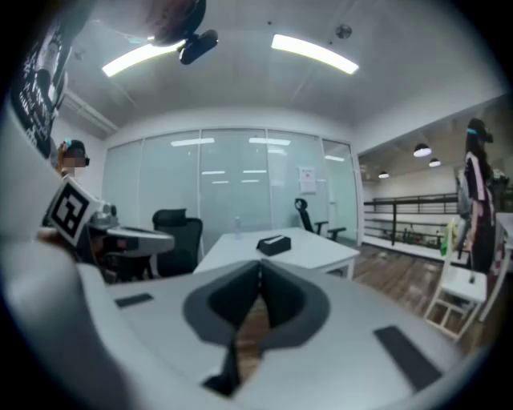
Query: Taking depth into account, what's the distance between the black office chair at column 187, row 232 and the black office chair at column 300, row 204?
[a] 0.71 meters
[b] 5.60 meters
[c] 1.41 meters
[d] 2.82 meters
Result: c
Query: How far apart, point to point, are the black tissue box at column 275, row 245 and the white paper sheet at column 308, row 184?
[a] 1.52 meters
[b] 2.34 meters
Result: a
